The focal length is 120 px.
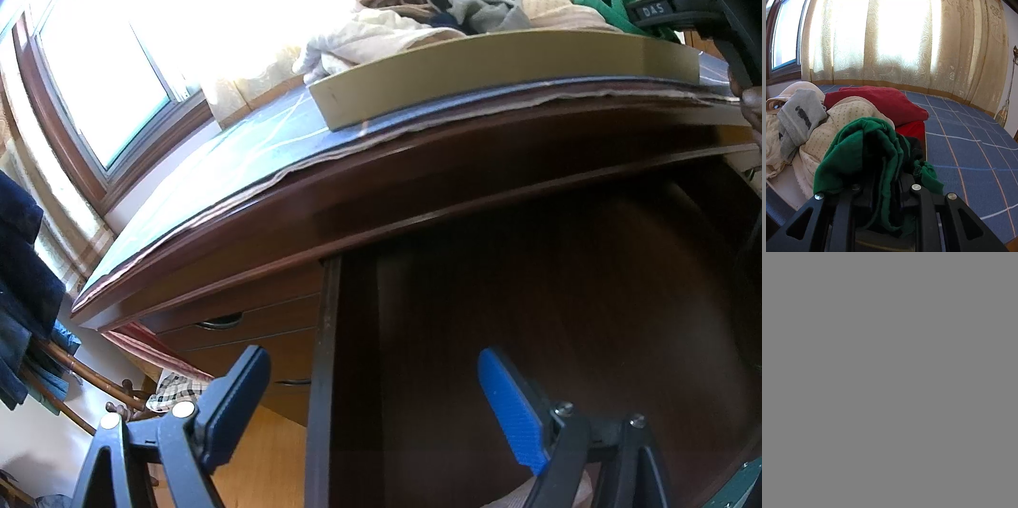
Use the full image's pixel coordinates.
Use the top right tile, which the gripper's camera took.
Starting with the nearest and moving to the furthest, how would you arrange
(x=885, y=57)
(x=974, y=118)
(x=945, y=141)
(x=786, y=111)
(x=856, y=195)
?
(x=856, y=195) → (x=786, y=111) → (x=945, y=141) → (x=974, y=118) → (x=885, y=57)

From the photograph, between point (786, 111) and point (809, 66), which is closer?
point (786, 111)

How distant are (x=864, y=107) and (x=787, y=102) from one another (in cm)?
12.1

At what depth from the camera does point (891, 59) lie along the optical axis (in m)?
0.466

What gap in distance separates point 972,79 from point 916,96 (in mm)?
296

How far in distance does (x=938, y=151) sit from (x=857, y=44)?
21.01 inches

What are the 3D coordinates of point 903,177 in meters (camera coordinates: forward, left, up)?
(0.081, -0.009, -0.037)

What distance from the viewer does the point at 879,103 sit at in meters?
0.156

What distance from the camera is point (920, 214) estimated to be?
4.9cm

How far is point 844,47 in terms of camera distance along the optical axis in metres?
0.445

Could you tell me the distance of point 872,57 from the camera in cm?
46.7

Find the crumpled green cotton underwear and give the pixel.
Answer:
(863, 151)

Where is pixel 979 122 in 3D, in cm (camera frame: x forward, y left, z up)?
(35.5, -32.3, 1.9)

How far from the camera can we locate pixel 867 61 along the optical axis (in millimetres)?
481

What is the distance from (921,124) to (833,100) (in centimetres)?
13.4

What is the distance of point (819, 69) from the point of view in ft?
1.705

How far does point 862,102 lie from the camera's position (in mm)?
132

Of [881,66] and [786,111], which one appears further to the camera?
[881,66]
